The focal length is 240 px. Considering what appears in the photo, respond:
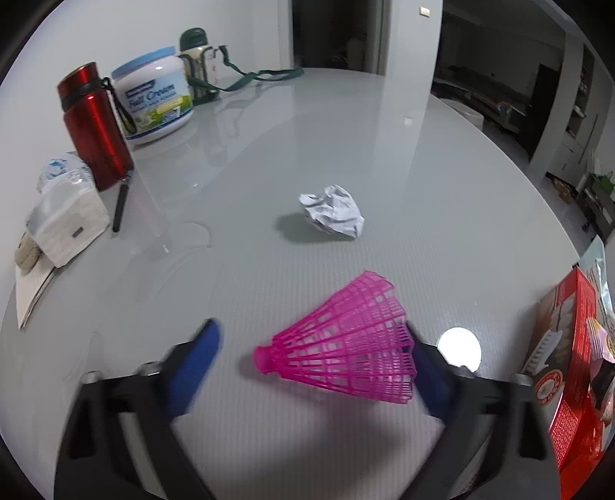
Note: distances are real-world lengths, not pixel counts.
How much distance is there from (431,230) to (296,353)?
5.70 inches

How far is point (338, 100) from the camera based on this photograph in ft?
1.245

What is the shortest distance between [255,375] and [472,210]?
236mm

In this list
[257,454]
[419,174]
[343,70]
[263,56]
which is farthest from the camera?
[263,56]

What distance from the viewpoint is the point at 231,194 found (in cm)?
20.0

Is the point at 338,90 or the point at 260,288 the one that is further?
the point at 338,90

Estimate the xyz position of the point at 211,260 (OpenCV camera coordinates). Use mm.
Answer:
(-68, 2, 157)

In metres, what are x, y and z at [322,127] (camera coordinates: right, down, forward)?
(0.020, -0.179, 0.288)

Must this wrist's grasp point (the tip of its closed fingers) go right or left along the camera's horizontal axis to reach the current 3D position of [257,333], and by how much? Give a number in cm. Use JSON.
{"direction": "left", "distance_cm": 2.8}

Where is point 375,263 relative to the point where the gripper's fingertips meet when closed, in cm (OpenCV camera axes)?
(4.6, -3.1, 2.4)

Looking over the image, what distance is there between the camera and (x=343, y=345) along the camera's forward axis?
91 mm

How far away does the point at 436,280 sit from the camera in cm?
14.6

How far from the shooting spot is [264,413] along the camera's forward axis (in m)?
0.100

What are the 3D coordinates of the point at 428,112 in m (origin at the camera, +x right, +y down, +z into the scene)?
(0.254, -0.306, 0.382)

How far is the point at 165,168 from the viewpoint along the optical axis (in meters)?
0.239

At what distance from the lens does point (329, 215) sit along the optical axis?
153 mm

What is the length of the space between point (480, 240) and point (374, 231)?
0.103 m

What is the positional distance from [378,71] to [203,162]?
7.003 ft

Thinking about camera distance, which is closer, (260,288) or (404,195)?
(260,288)

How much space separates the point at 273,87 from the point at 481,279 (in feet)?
1.881

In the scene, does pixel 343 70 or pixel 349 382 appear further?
pixel 343 70

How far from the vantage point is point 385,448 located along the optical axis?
86mm

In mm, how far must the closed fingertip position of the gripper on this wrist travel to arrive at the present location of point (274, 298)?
24

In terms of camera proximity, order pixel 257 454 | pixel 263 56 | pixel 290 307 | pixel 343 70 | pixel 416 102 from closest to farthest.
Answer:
pixel 257 454, pixel 290 307, pixel 416 102, pixel 343 70, pixel 263 56

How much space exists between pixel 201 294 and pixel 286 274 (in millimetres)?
57

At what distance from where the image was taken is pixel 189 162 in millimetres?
243

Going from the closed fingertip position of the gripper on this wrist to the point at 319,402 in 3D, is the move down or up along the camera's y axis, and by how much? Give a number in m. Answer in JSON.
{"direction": "down", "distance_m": 0.039}
